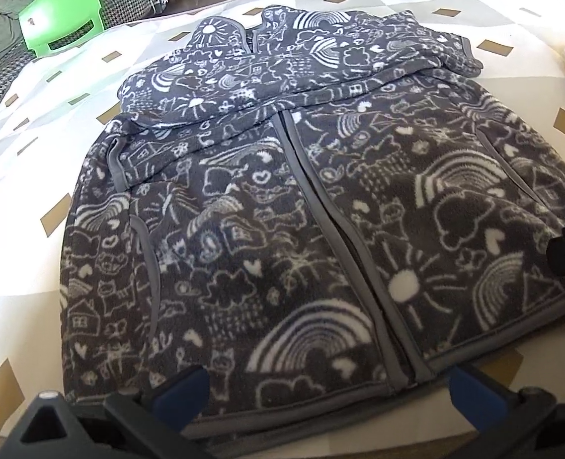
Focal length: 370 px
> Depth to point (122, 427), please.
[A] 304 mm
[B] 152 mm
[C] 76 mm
C
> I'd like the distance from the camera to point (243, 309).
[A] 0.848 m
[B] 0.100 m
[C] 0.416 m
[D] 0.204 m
D
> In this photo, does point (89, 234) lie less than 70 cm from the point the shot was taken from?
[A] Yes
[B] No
A
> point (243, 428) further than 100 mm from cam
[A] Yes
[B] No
A
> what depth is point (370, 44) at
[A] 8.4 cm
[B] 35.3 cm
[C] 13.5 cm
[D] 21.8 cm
B
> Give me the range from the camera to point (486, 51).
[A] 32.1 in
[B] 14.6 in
B
